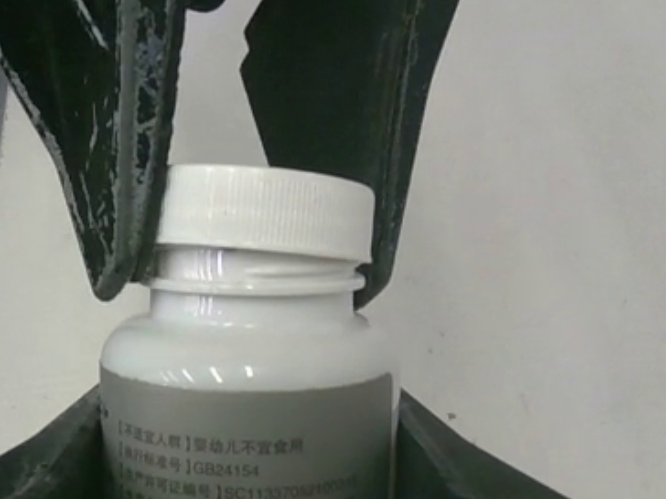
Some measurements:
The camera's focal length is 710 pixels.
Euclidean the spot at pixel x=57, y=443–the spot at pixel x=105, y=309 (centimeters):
26.4
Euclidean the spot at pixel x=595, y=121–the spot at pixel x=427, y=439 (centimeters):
39.3
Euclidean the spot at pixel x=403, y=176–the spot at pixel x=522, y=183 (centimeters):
31.4
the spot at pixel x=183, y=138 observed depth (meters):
0.427
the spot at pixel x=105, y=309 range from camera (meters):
0.355
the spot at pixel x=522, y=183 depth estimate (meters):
0.427
